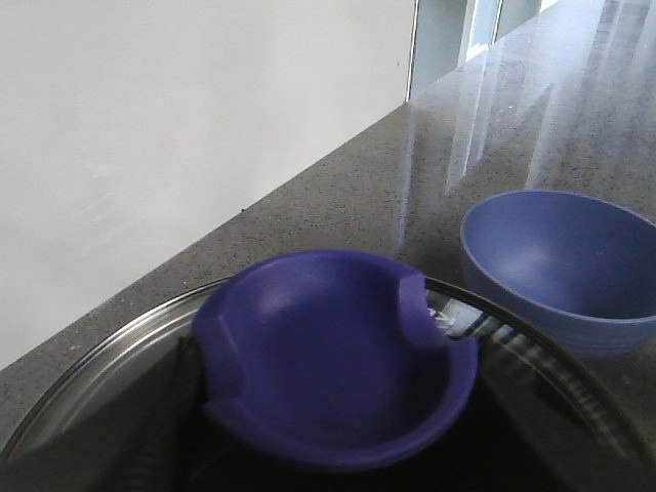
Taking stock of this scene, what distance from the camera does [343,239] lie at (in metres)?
0.472

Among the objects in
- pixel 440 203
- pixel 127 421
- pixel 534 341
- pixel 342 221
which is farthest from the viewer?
pixel 440 203

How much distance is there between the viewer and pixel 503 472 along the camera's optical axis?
0.098m

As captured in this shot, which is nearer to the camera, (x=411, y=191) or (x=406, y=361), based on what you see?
(x=406, y=361)

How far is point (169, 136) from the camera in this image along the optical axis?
0.397 m

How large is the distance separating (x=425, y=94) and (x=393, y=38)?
154mm

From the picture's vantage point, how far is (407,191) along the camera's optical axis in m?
0.544

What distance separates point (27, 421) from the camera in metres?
0.138

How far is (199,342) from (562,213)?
0.387 meters

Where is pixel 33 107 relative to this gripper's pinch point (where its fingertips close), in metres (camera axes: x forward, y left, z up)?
(0.189, 0.176, 0.104)

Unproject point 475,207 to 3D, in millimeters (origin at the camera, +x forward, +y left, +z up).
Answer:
(397, -115, 14)

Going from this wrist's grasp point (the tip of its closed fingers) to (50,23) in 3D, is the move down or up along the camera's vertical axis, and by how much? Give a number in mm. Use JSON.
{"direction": "up", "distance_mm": 151}

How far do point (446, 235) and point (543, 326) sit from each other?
155 mm

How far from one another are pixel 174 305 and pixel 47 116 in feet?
0.687

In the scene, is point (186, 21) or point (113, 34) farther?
point (186, 21)

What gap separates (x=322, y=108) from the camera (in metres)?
0.560

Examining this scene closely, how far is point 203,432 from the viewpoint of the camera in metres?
0.092

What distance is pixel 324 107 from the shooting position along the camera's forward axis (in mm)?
563

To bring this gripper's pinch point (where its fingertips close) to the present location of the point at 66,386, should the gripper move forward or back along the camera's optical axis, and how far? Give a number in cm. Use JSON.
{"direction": "forward", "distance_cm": 3.1}

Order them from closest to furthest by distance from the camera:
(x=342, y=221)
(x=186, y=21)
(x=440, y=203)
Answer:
(x=186, y=21), (x=342, y=221), (x=440, y=203)

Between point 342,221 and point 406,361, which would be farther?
point 342,221

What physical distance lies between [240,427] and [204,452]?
14mm

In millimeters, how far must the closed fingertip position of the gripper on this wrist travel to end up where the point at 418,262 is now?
337

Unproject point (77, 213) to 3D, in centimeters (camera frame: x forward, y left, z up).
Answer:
(35.5, 17.5, 0.8)

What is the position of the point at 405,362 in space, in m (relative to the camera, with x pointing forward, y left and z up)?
(0.100, -0.015, -0.027)

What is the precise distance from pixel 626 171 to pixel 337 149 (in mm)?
336

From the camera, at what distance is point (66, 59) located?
1.022 ft
